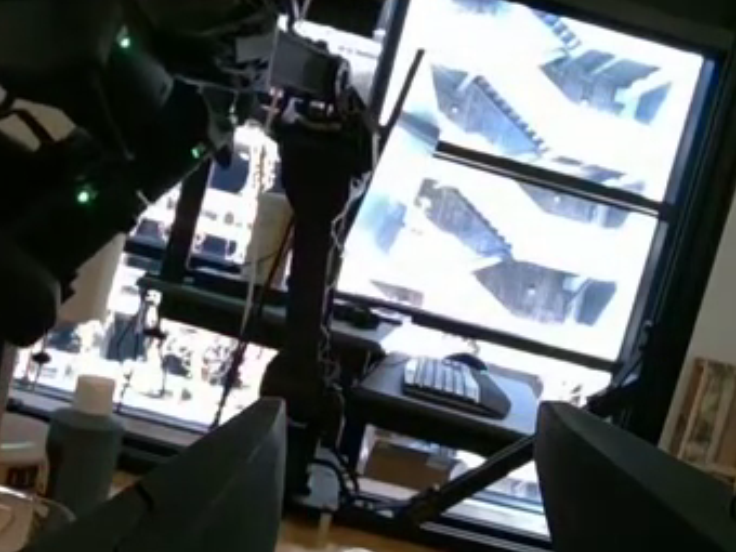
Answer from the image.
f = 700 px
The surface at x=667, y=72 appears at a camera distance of 3474 mm.
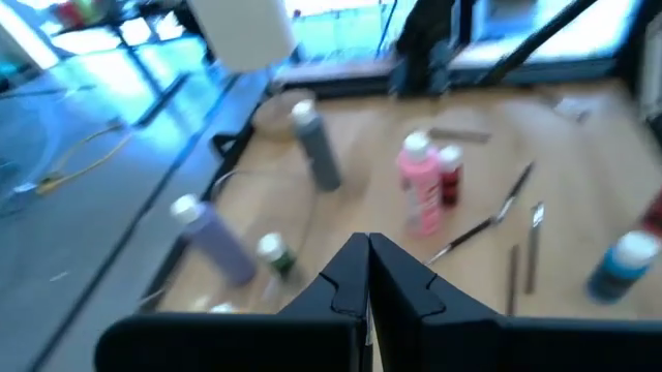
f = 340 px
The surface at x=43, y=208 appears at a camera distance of 2252 mm.
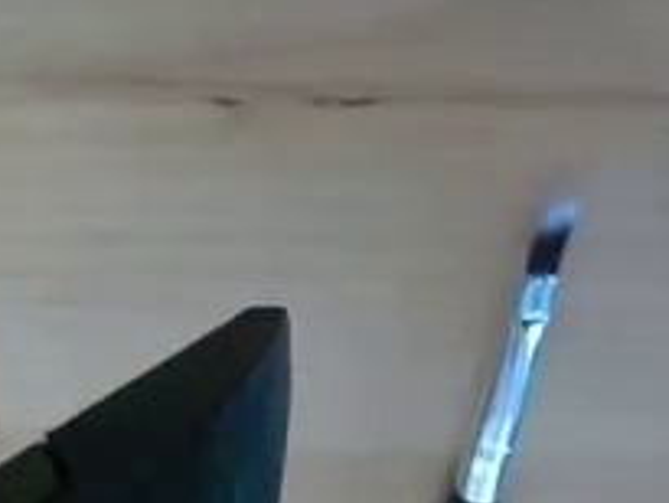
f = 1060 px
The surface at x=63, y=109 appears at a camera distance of 123 mm.
